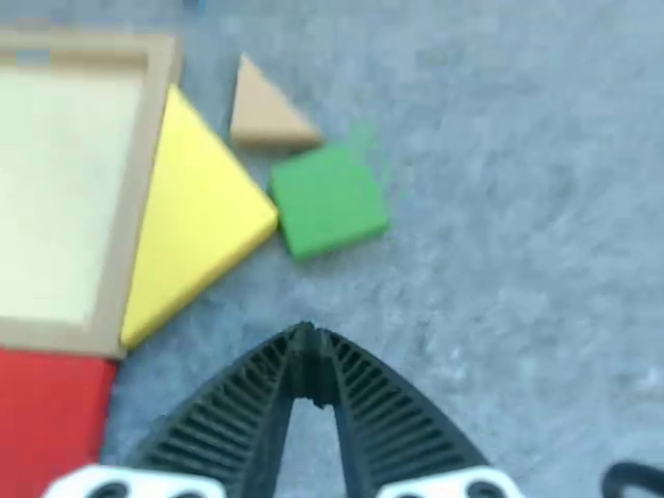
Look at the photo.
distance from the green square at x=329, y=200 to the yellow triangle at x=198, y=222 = 4.7 cm.
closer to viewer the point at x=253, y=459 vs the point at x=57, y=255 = The point at x=253, y=459.
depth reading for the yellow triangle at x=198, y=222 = 16.4 cm.
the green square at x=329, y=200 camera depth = 16.3 cm.
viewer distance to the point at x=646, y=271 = 16.1 cm.
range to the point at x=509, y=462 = 14.9 cm.
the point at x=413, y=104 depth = 18.0 cm.
